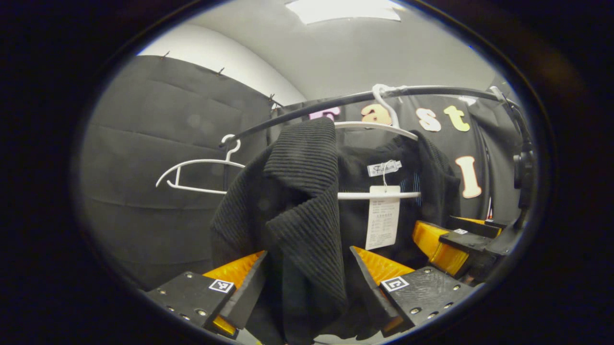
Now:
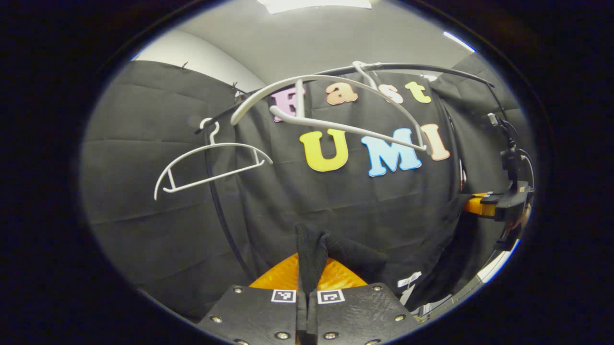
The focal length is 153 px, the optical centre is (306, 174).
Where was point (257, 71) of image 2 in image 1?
[298, 84]
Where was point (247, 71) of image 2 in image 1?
[288, 83]
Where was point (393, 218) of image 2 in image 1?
hidden
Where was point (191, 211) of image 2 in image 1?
[208, 212]
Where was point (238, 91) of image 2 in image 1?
[274, 103]
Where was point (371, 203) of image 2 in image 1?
hidden
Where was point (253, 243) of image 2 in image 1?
hidden
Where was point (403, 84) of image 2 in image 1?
[442, 109]
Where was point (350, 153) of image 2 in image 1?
hidden
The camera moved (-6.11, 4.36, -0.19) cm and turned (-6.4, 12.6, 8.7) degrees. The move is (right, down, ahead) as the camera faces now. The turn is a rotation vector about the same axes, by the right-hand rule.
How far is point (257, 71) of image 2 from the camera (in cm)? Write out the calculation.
In image 1: (298, 84)
Lens distortion: too large to triangulate
Depth by eye: about 200.5 cm
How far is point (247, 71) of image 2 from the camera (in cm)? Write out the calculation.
In image 1: (288, 83)
Lens distortion: too large to triangulate
Depth by eye: about 182.6 cm
